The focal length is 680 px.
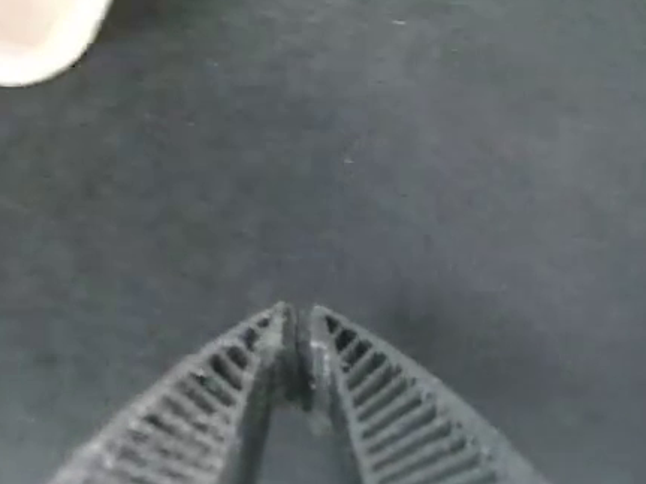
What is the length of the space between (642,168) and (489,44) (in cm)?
4.9

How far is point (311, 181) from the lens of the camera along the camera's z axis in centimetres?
16.1

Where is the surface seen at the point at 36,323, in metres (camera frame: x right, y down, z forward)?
(-0.062, 0.018, 0.150)

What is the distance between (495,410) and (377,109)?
0.075 metres

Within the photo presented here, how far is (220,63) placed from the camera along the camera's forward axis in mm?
169

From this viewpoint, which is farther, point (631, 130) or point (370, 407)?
point (631, 130)

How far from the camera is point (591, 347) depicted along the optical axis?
15.2 centimetres

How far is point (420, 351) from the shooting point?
150 millimetres

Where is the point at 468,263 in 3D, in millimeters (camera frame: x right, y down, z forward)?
(34, 5, 156)

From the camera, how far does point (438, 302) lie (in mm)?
154

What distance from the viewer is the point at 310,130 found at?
164 mm

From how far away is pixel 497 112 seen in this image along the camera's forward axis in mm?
167

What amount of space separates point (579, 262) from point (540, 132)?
0.033 meters

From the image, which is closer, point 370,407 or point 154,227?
point 370,407

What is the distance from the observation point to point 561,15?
0.574 ft

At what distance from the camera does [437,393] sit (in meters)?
0.100

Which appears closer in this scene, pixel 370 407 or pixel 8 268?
pixel 370 407

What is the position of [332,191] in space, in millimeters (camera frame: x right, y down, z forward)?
(2, -12, 160)

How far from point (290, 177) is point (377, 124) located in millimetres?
25

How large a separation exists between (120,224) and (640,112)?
129 millimetres

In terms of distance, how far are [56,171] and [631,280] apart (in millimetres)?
136
